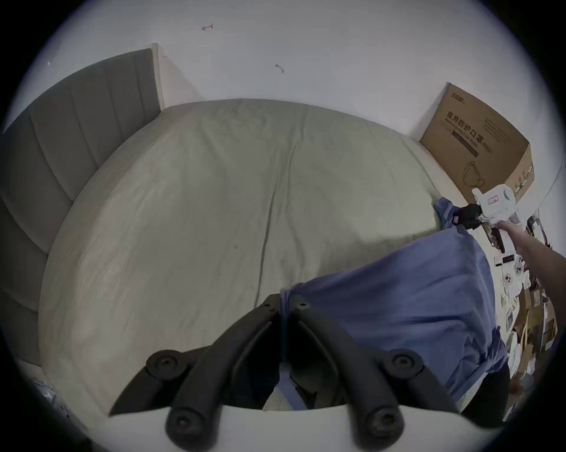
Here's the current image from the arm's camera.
quick q: pixel (244, 243) under 10cm from the cam? (Y/N) -> N
how far is it pixel (244, 243) to pixel (171, 336)
Roughly is fine. -> ~15cm
i need the depth for pixel (240, 169)
Roughly is fine. -> ~30cm
Tell me the distance from the camera to pixel (171, 336). Roughly is fine. -> ~13cm
which one is more distant pixel (249, 282) or pixel (363, 159) -> pixel (363, 159)
I'd like the distance from the camera to pixel (271, 309). Roughly is fine. -> ~9cm
How far does pixel (271, 309) sit from pixel (249, 282)? Roughly is fine. -> ~11cm
how far is pixel (321, 129) from pixel (363, 159) in real life
Roughly is fine. -> ~18cm
